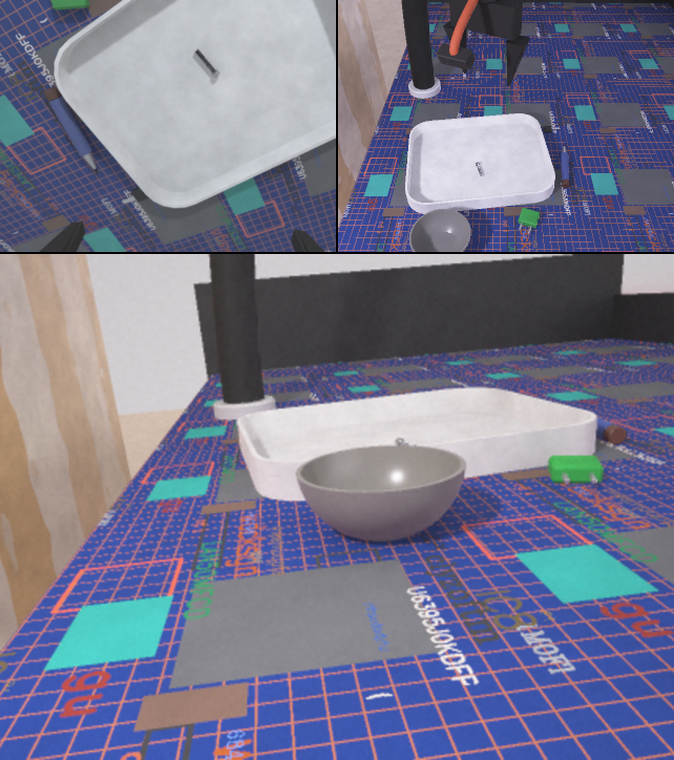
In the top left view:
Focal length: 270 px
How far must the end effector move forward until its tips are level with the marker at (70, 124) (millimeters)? 227 mm.
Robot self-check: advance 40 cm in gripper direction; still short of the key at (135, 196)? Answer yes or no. No.
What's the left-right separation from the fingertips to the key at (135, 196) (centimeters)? 8.6 cm left.
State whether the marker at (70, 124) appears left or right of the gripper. Left.
